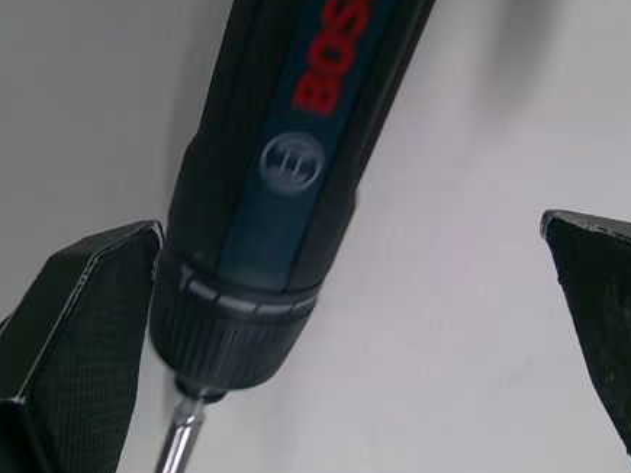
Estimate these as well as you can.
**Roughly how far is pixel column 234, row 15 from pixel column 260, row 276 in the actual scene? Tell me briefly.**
Approximately 0.053m.

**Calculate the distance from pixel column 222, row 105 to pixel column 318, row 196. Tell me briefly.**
~0.026m

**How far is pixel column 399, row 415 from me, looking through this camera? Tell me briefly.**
Somewhere near 0.183m.

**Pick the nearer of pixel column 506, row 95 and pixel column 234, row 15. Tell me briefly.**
The closer one is pixel column 234, row 15.

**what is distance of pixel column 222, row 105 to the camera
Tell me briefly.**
Roughly 0.110m.

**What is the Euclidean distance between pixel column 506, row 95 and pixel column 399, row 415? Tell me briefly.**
Straight line: 0.105m.

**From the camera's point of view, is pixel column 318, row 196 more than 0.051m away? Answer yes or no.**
yes

